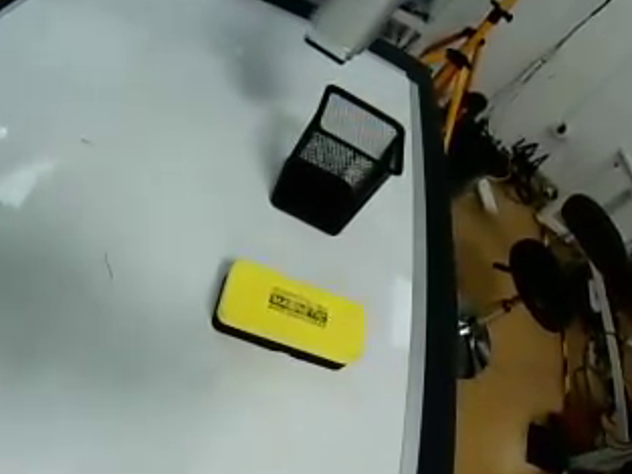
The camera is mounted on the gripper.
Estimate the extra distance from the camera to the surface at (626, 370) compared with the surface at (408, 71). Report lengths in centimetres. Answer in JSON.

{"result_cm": 147}

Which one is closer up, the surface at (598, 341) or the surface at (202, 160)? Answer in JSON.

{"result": "surface at (202, 160)"}

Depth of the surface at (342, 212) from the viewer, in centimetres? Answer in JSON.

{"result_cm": 37}

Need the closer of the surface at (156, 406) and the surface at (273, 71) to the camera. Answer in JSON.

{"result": "surface at (156, 406)"}

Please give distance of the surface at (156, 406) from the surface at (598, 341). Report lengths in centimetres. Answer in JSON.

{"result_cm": 253}

